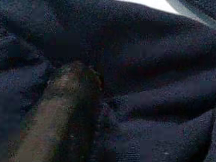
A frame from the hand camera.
The estimated depth of the cloth located at (160, 50) from the camera is 10 cm.
The depth of pixel (26, 33) is 10 cm.
Pixel (92, 101) is at a depth of 8 cm.
Along the camera's viewing axis, pixel (39, 31) is 10 cm out.
The photo places pixel (204, 20) at a depth of 13 cm.
The depth of pixel (162, 145) is 8 cm.
Straight-line distance, pixel (92, 101) to pixel (39, 31): 3 cm.
From the lens, pixel (197, 151) is about 8 cm away.
